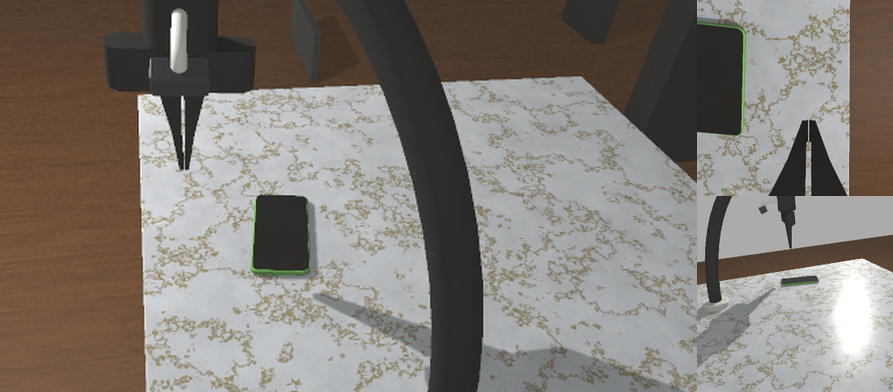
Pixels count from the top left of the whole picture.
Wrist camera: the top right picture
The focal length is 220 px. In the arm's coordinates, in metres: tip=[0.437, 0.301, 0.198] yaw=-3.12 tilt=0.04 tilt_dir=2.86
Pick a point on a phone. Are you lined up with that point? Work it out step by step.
Phone: pixel (715, 76)
Going straight down, the gripper lands at: (806, 77)
Error right in the picture ≈ -0.113 m
Error up in the picture ≈ 0.003 m
Picture right, in the arm's axes = (cos(yaw), sin(yaw)) = (cos(-3.12), sin(-3.12)) = (-1.000, -0.022)
Picture up, in the arm's axes = (-sin(yaw), cos(yaw)) = (0.022, -1.000)
Move = error right × picture right + error up × picture up = -0.113 × (-1.000, -0.022) + 0.003 × (0.022, -1.000) = (0.113, -0.001) m
Target = tip + move = (0.437, 0.301) + (0.113, -0.001) = (0.550, 0.300) m
Distance to move = √(0.113² + (-0.001)²) = 0.113 m
Lined up (within 0.02 m)? 0.113 ≥ 0.02, so no
